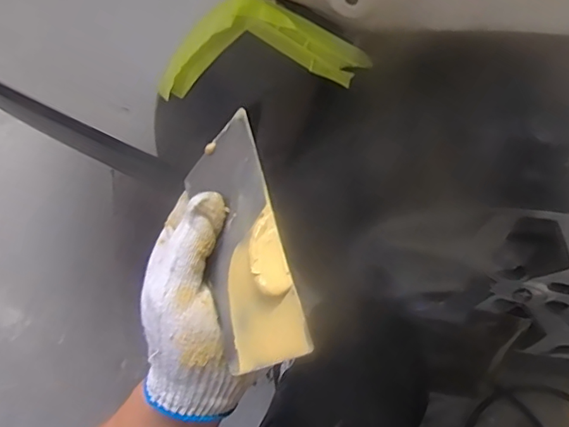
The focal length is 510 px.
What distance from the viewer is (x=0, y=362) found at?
3.362ft

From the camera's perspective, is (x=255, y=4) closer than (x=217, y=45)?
Yes

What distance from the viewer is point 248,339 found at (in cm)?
29.3

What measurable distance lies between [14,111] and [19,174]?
0.474 m

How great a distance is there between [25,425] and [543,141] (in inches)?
39.49

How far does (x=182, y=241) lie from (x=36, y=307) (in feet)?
2.931

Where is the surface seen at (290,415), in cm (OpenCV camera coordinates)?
(0.8, 25.5, 64.0)

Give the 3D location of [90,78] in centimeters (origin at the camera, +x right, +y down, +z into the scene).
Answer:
(-52.3, -36.3, 139.7)

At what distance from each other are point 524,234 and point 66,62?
123.8 centimetres

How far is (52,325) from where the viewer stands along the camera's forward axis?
40.71 inches

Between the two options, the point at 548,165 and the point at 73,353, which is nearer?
the point at 548,165

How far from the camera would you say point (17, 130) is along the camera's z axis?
47.27 inches

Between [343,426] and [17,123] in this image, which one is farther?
[17,123]

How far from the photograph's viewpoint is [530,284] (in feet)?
2.037

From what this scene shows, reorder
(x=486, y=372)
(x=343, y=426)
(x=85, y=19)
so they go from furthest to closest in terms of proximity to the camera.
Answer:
(x=85, y=19) > (x=486, y=372) > (x=343, y=426)

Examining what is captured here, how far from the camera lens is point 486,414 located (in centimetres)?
87.7

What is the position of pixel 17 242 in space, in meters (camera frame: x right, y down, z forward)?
(-0.570, 0.062, 1.116)

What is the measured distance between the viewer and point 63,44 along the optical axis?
4.357ft

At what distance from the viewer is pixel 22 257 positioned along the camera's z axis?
1.102 meters

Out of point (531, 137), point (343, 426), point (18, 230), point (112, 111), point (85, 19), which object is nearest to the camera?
point (531, 137)

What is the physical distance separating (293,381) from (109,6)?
1.080 m

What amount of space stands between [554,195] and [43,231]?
1.026 m

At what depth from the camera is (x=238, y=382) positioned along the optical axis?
33.8 centimetres
